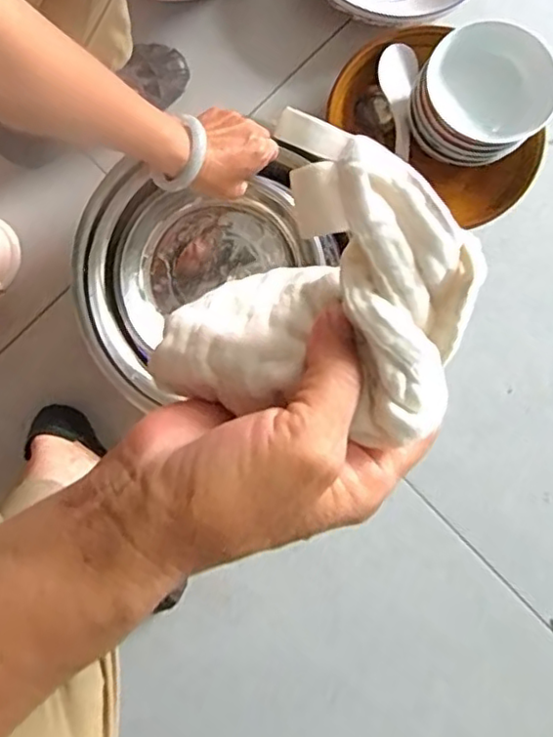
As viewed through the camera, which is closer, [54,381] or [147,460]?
[147,460]

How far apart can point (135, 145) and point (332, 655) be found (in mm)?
575

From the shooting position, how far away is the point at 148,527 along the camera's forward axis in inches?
8.57

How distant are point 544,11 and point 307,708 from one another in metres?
0.880

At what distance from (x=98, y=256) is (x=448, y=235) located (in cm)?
48.1

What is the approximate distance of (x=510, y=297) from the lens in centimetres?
77.4

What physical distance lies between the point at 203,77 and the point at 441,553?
623mm

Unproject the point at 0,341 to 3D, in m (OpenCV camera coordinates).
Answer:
(-0.333, -0.037, 0.720)

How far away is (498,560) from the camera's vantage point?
0.773 metres

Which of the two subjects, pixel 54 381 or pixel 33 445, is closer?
pixel 33 445

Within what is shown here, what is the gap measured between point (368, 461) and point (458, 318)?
0.202ft

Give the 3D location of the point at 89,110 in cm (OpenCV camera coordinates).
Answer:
(-14.2, -19.5, 42.4)

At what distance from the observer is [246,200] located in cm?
63.0

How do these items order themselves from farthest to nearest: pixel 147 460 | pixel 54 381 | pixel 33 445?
pixel 54 381 → pixel 33 445 → pixel 147 460

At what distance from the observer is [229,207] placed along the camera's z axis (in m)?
0.648

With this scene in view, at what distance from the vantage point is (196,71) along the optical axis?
0.721 meters

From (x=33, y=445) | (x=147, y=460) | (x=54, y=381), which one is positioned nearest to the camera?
(x=147, y=460)

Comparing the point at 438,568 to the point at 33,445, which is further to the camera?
the point at 438,568

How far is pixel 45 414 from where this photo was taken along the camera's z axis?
0.683 meters

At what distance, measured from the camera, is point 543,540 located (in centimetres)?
77.8

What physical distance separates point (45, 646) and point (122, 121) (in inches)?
14.20

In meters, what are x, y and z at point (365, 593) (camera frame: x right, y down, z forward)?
(0.089, 0.226, 0.750)

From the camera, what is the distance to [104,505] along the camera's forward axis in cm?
23.2
